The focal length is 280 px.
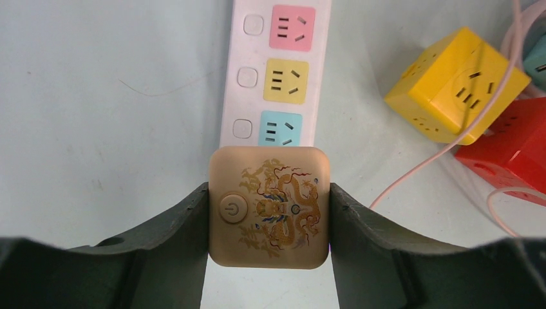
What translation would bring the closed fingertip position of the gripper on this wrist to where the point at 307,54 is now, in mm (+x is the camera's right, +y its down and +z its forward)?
(28, -99, 71)

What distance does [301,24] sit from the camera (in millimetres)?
219

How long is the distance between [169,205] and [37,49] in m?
0.20

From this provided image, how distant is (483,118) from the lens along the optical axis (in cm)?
18.7

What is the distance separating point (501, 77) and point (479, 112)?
1.04 inches

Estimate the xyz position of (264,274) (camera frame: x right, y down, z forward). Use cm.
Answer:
(-1.0, 11.9, 27.4)

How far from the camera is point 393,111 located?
249 mm

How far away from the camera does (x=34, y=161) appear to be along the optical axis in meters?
0.28

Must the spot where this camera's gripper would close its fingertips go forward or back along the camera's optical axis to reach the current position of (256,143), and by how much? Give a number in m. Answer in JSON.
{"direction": "forward", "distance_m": 0.081}

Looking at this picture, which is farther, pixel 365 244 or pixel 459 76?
pixel 459 76

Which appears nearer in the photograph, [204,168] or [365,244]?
[365,244]

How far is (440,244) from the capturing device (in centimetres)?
7.1

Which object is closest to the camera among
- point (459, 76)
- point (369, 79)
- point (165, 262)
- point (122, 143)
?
point (165, 262)

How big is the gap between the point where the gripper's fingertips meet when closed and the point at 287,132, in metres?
0.09

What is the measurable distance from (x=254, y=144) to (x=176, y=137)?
8.6cm

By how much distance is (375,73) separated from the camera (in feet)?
0.81

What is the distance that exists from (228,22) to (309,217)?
205 millimetres

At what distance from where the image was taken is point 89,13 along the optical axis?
0.26 metres

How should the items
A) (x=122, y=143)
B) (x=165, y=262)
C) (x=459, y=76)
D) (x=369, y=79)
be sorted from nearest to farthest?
(x=165, y=262)
(x=459, y=76)
(x=369, y=79)
(x=122, y=143)

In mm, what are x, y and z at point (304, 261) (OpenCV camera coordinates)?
(13, 47, 121)

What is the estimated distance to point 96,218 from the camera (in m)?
0.28

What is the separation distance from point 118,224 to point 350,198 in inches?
10.07

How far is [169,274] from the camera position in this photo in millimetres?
84

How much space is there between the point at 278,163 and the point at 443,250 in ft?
0.25

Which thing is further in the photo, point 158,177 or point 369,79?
point 158,177

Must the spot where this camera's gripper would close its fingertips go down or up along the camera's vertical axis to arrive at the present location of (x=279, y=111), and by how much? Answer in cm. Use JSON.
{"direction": "up", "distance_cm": 5.4}

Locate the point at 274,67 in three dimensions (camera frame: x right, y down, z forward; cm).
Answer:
(0.0, -7.0, 22.3)
